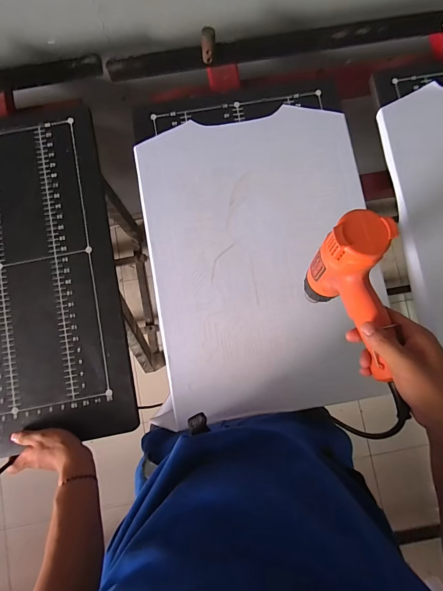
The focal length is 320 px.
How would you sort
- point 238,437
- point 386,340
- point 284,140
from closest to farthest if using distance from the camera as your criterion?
point 386,340 → point 238,437 → point 284,140

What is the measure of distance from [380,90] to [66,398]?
2.675 ft

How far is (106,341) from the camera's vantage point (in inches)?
21.50

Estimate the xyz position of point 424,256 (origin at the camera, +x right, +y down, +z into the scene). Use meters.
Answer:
(0.399, -0.077, 0.627)

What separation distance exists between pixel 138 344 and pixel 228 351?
579 mm

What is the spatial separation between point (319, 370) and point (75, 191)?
544 mm

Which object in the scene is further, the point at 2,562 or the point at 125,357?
the point at 2,562

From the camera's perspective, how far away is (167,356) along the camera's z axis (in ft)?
1.797

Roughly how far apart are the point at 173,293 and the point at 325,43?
0.587 metres

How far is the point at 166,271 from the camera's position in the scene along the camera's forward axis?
0.560 m

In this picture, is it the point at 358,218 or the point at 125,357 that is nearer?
the point at 358,218

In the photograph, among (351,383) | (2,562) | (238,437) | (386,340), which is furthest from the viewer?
(2,562)

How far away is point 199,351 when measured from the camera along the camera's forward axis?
21.59 inches

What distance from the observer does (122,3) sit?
23.34 inches

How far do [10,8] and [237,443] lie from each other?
822 mm

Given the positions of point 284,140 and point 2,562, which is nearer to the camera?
point 284,140

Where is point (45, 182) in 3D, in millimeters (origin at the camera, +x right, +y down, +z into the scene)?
(-322, -207, 583)

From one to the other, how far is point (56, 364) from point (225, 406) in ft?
0.990

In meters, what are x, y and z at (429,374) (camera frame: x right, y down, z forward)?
(0.192, 0.073, 0.295)

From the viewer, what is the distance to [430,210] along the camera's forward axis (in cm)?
62.4

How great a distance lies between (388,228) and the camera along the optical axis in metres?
0.344

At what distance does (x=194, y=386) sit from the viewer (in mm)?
545

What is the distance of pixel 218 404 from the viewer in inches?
21.41
